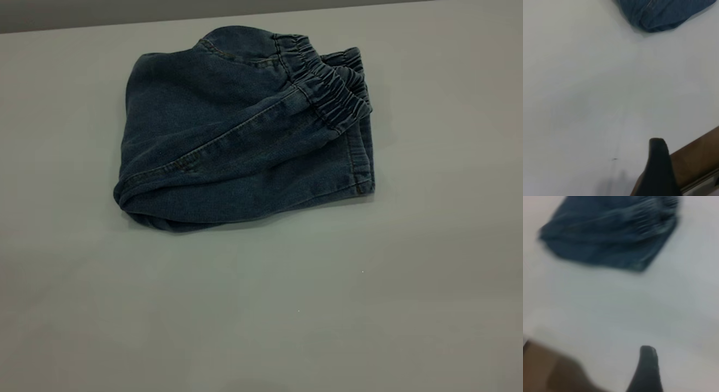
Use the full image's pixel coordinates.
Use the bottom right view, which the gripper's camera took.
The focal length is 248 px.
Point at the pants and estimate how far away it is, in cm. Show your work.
Pixel: (611, 232)
Opposite edges: (540, 233), (671, 233)
Size in the image = 671 − 540 = 131 px
True size ≈ 29.2 cm
Distance = focal length × true size / size in the image = 248 × 29.2 / 131 = 55.3 cm
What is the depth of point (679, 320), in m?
0.451
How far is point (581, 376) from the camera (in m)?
0.420
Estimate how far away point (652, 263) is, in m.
0.524
